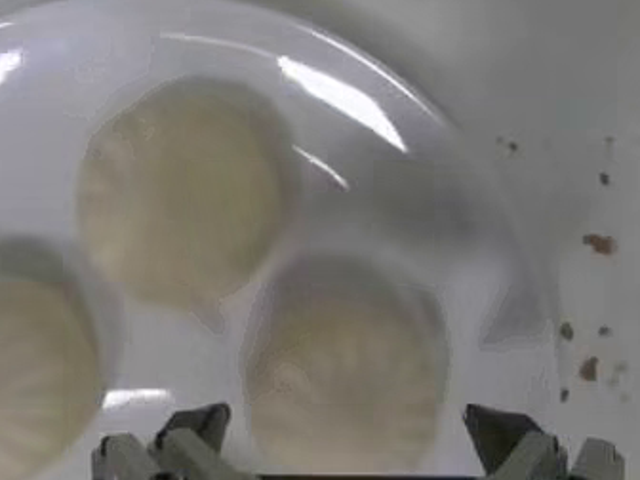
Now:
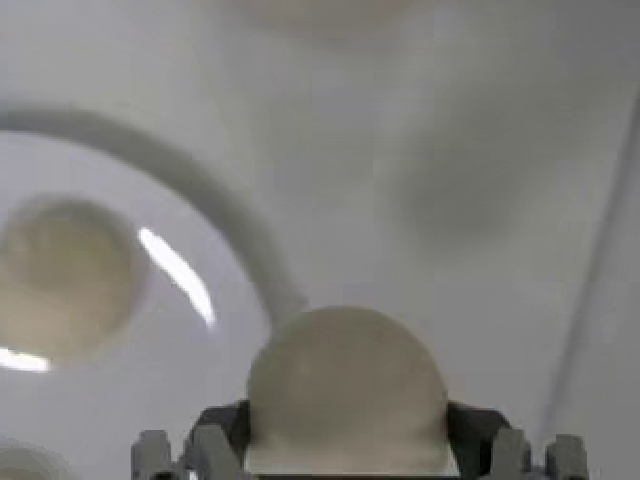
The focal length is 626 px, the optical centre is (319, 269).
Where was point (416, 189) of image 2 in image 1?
out of view
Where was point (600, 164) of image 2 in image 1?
out of view
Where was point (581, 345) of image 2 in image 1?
out of view
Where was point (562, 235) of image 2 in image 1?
out of view
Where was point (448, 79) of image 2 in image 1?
out of view
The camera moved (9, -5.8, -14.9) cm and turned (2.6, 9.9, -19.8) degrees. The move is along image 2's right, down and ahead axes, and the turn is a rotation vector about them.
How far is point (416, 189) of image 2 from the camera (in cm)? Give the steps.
In image 1: out of view, so can't triangulate
Depth by eye ≈ 45.9 cm
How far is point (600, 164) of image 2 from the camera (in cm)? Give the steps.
In image 1: out of view, so can't triangulate
Depth by eye ≈ 49.6 cm
